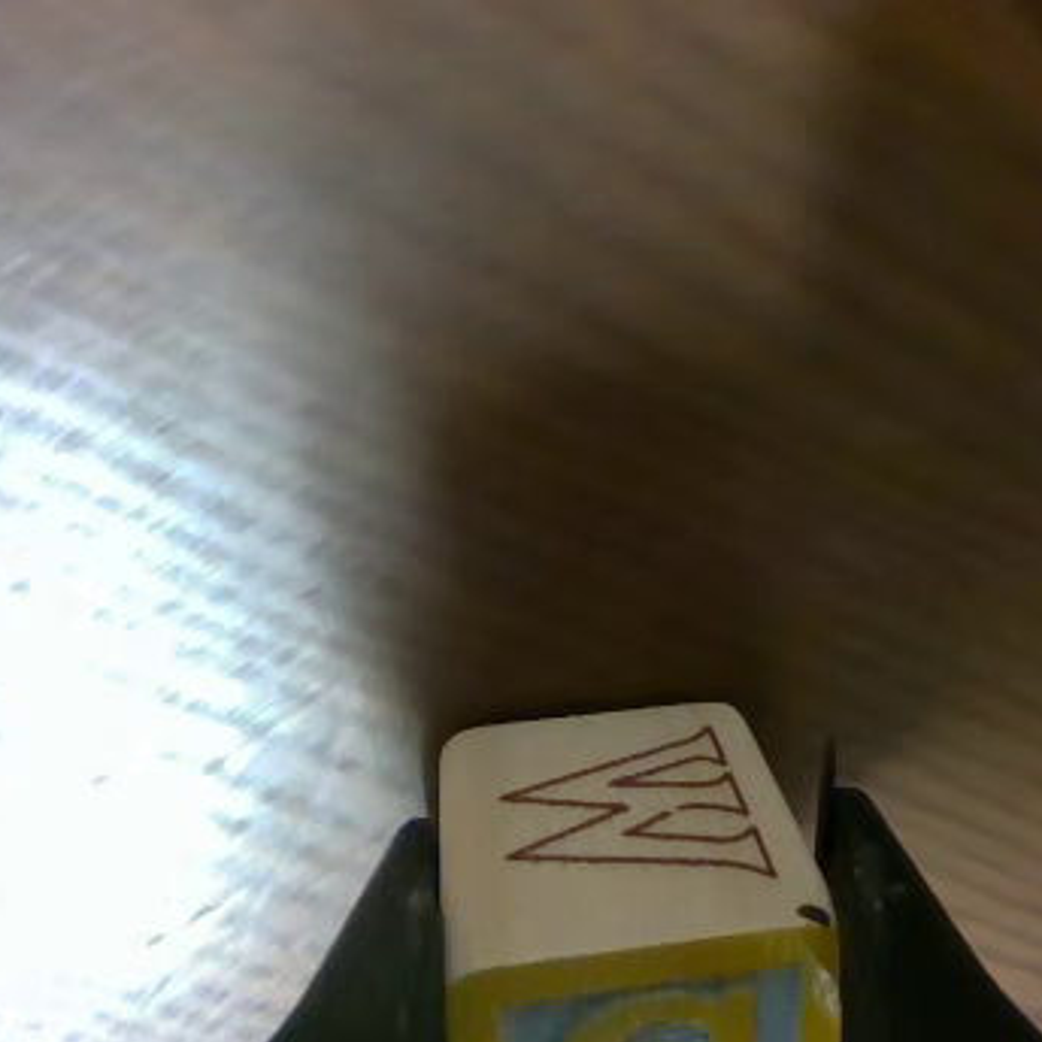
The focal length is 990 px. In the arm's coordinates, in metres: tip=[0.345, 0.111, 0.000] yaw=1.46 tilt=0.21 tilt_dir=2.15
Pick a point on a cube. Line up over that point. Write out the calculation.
Cube: at (643, 952)
Spot straight below the gripper: (599, 901)
Error right in the image ≈ 0.001 m
Error up in the image ≈ 0.012 m, ignoring height (the point only appears below the landing spot because of the viewpoint)
Image right, in the arm's axes = (cos(yaw), sin(yaw)) = (cos(1.46), sin(1.46)) = (0.111, 0.994)
Image up, in the arm's axes = (-sin(yaw), cos(yaw)) = (-0.994, 0.111)
Move = error right × image right + error up × image up = 0.001 × (0.111, 0.994) + 0.012 × (-0.994, 0.111) = (-0.012, 0.002) m
New position = tip + move = (0.345, 0.111) + (-0.012, 0.002) = (0.333, 0.113) m
Distance to move = √((-0.012)² + 0.002²) = 0.012 m
Lined up before moving (within 0.02 m)? 0.012 < 0.02, so yes
